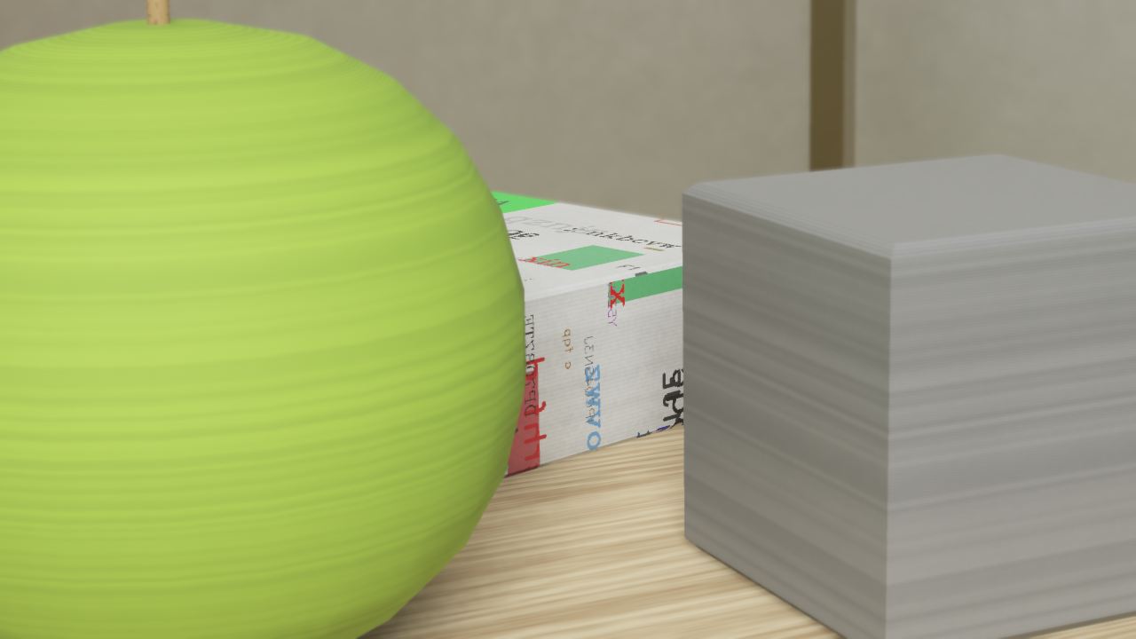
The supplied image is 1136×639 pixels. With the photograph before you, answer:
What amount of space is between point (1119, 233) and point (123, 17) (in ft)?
14.157

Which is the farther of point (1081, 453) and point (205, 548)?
point (1081, 453)

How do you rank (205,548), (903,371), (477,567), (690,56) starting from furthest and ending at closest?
(690,56)
(477,567)
(903,371)
(205,548)

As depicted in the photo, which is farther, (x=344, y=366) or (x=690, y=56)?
(x=690, y=56)

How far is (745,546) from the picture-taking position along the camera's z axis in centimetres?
27.6

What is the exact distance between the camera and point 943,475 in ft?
0.808

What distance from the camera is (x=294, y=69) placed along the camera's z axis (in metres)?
0.232

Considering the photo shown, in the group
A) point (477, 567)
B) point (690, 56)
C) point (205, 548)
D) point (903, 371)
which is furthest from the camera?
point (690, 56)

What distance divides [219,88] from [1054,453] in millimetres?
103

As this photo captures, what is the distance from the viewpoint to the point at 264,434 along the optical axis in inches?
8.47

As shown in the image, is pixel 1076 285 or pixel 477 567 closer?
pixel 1076 285

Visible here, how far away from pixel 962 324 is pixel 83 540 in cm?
9.7

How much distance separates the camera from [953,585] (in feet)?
0.820

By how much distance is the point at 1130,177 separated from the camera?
3886mm

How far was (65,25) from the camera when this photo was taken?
4.459 metres

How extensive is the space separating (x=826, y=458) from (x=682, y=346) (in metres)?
0.092

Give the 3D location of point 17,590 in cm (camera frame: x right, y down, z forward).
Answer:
(-5.6, 2.7, 22.2)

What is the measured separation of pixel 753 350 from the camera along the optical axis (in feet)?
0.880

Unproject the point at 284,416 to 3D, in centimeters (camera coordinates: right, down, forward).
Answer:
(-2.8, 1.0, 21.6)

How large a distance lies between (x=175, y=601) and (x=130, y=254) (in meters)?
0.036

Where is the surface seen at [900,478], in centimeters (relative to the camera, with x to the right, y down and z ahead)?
(3.7, 1.8, 24.4)

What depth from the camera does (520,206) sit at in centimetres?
39.3

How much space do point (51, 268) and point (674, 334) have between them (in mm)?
148
